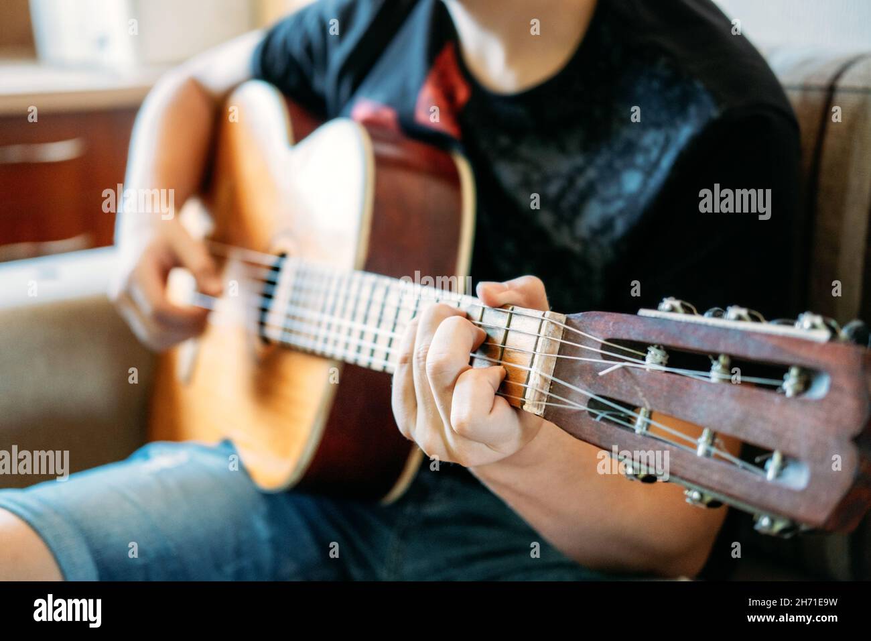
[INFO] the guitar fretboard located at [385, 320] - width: 2.5 inches
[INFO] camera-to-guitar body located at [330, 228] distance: 33.8 inches
